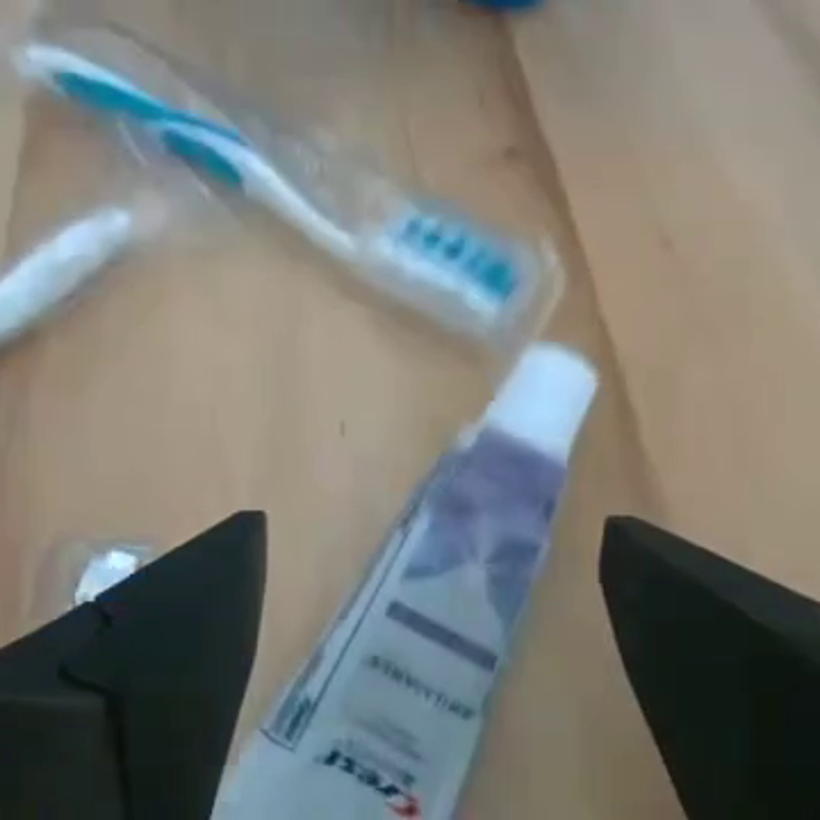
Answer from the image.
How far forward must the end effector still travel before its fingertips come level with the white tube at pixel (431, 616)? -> 0.2 inches.
